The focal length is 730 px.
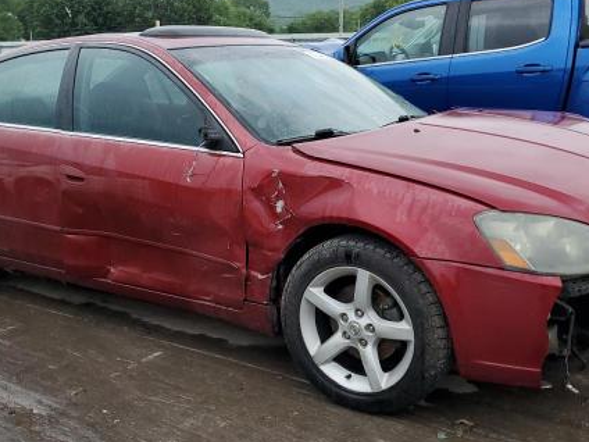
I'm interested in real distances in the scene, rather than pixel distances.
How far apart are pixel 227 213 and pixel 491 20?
403 cm

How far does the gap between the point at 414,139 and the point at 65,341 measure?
2177 millimetres

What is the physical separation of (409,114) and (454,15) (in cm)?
287

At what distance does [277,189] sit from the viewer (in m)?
3.22

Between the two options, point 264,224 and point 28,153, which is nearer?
point 264,224

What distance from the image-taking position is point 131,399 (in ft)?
10.9

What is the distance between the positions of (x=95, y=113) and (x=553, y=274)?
2523 mm

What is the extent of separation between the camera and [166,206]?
11.7 feet

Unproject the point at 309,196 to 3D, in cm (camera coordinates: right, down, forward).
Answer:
(6, -10, 314)

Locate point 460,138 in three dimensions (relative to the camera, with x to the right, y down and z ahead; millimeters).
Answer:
(774, -386, 3427)

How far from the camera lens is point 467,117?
3960 millimetres

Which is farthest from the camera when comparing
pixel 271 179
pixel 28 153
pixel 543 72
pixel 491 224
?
pixel 543 72

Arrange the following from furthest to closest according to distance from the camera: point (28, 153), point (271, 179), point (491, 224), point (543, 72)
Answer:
point (543, 72) → point (28, 153) → point (271, 179) → point (491, 224)

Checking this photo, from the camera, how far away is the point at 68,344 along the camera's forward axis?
396 cm

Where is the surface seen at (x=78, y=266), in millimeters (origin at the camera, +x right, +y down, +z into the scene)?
(-1205, 252, 4052)

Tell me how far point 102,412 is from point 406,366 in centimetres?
135

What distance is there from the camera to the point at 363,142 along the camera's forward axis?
131 inches

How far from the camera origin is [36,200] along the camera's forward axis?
13.6 ft

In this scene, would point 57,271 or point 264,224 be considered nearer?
point 264,224

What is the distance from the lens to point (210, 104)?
3.53m

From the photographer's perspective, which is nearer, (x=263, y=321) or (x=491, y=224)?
(x=491, y=224)

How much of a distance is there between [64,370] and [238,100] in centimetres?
160

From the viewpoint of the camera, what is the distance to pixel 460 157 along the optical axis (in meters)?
3.11
